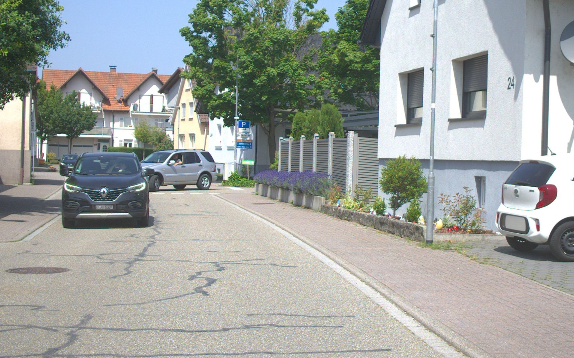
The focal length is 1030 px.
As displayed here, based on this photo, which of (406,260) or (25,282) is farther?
(406,260)

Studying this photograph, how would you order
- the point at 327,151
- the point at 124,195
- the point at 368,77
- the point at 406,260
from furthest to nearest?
the point at 368,77, the point at 327,151, the point at 124,195, the point at 406,260

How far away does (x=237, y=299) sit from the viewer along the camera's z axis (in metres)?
10.7

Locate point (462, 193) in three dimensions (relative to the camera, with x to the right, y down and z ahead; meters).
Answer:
(3.48, 0.29, 20.39)

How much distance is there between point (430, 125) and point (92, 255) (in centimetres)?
984

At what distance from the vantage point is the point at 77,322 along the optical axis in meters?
9.31

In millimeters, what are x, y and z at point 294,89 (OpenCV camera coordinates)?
(390, -4518, 51880)

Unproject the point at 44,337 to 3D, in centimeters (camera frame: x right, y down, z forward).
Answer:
(-201, 131, 855)

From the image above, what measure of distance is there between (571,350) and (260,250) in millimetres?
8317

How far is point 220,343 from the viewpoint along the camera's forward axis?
8.29m

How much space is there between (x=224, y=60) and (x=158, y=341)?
43.0m

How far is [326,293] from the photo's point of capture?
11231 mm

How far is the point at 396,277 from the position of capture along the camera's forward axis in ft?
41.1

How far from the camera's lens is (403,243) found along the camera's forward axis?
16862 mm

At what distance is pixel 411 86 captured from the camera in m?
24.4

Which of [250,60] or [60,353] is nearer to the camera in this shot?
[60,353]

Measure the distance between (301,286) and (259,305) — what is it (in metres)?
1.53

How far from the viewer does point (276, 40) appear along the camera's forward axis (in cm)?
4901

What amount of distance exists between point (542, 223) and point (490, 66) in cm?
623

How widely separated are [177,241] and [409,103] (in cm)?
876

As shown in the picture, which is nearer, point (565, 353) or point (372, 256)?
point (565, 353)

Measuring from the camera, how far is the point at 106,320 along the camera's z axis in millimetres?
9422

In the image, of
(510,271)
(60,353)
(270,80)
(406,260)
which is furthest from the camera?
(270,80)
